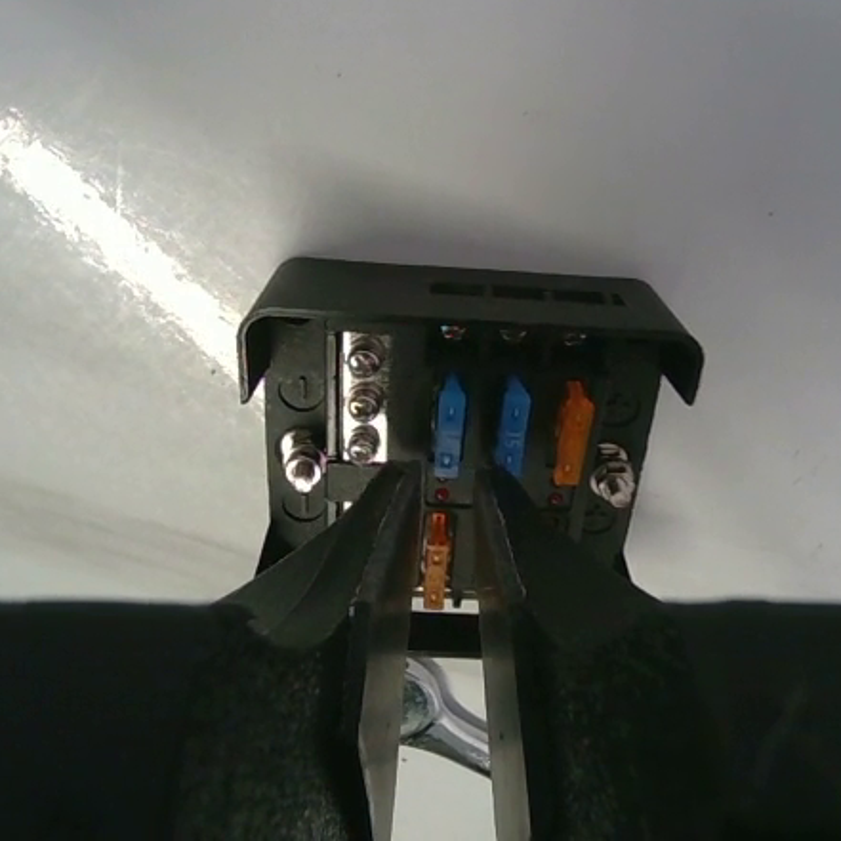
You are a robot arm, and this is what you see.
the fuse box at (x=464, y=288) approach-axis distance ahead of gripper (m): 0.032
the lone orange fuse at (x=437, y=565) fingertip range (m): 0.023
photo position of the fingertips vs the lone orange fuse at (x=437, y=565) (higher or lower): higher
